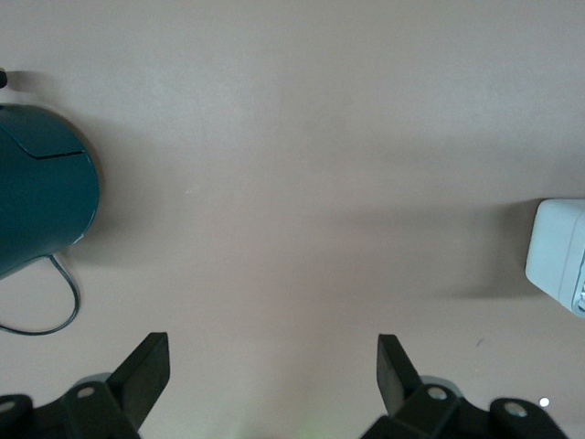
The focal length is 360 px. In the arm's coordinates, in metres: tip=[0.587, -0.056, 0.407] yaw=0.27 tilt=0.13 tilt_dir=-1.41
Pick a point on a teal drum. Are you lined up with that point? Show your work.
Teal drum: at (49, 187)
Going straight down, the gripper lands at: (292, 205)
Gap right in the image ≈ -0.304 m
Gap up in the image ≈ 0.048 m
Image right, in the arm's axes = (cos(yaw), sin(yaw)) = (cos(0.27), sin(0.27)) = (0.964, 0.267)
Image up, in the arm's axes = (-sin(yaw), cos(yaw)) = (-0.267, 0.964)
Move = gap right × image right + gap up × image up = -0.304 × (0.964, 0.267) + 0.048 × (-0.267, 0.964) = (-0.306, -0.035) m
Target = tip + move = (0.587, -0.056) + (-0.306, -0.035) = (0.281, -0.091) m
Length of the move = √((-0.306)² + (-0.035)²) = 0.308 m
Lined up (within 0.02 m)? 0.308 ≥ 0.02, so no
